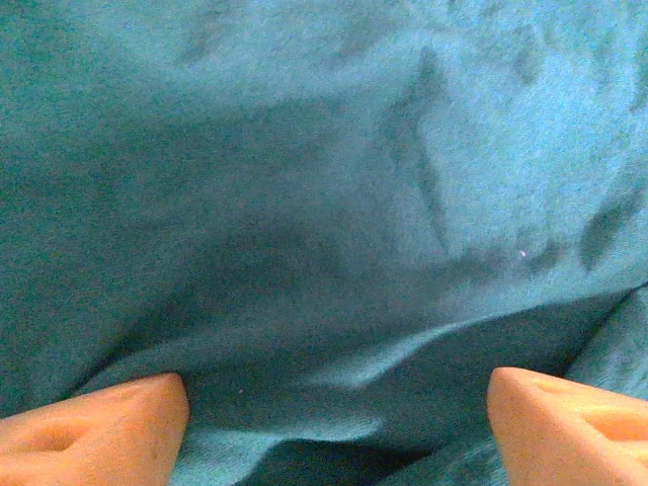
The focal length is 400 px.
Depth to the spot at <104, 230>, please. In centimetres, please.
~8.8 centimetres

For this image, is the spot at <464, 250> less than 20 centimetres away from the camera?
yes

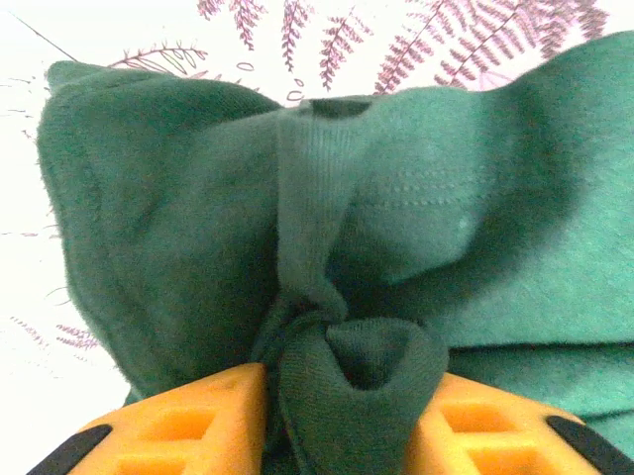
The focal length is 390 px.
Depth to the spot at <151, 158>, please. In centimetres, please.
~9.5 centimetres

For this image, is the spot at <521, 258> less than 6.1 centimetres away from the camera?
no

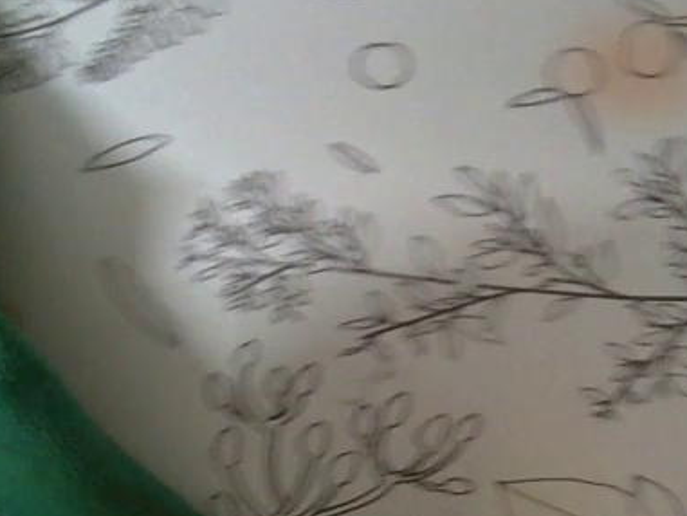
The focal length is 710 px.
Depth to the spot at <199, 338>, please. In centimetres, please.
~8.9 centimetres

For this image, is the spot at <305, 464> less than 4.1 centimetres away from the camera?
no

